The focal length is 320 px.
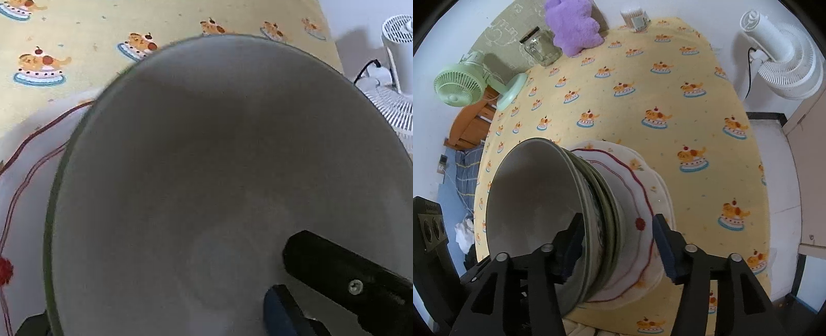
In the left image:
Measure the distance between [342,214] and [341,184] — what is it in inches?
0.45

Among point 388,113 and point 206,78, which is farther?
point 388,113

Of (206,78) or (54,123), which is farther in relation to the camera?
(54,123)

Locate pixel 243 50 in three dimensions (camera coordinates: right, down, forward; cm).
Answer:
(1.2, -3.6, 9.1)

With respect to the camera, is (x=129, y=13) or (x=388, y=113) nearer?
(x=129, y=13)

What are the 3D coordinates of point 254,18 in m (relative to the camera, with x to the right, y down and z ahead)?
(0.056, -0.166, 0.322)

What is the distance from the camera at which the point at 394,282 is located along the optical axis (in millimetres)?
78

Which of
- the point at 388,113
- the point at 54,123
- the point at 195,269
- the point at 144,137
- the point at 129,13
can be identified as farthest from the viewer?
the point at 388,113

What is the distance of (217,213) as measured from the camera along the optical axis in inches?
4.28

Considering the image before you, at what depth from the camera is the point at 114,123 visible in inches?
2.76

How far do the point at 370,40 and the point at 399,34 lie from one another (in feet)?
0.725

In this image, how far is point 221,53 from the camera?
0.088 metres

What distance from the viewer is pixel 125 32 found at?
238mm

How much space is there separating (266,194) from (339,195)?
0.096 feet

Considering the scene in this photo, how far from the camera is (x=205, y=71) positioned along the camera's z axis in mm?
89

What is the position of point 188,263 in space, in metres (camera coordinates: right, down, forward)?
(-0.006, 0.031, 0.101)

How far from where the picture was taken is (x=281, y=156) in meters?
0.114

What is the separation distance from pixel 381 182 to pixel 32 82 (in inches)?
8.29

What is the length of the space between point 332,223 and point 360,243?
0.047 ft

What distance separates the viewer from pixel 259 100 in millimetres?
105

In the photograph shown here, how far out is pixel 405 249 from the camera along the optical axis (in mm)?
101

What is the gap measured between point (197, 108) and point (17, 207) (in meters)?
0.088

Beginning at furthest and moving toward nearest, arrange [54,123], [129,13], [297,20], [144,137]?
[297,20], [129,13], [54,123], [144,137]
